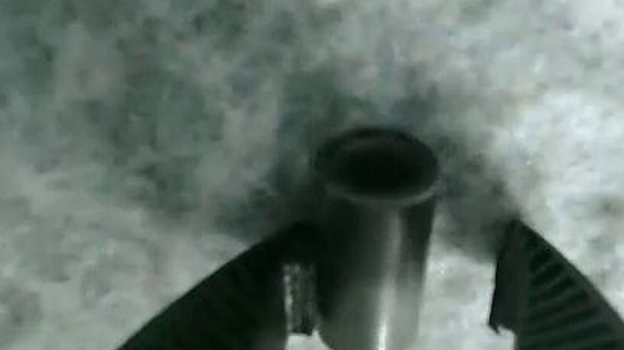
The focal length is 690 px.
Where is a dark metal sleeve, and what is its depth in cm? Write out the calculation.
Position in the image: (375, 239)
Endpoints: (318, 246), (428, 244)
Size in the image = √((428 − 318)² + (246 − 244)²) = 110 px
Actual size ≈ 1.7 cm
Depth = focal length × actual size ÷ size in the image = 690 × 1.7 ÷ 110 = 10.7 cm
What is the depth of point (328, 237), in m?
0.10
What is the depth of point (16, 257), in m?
0.11
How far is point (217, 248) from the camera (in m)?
0.11
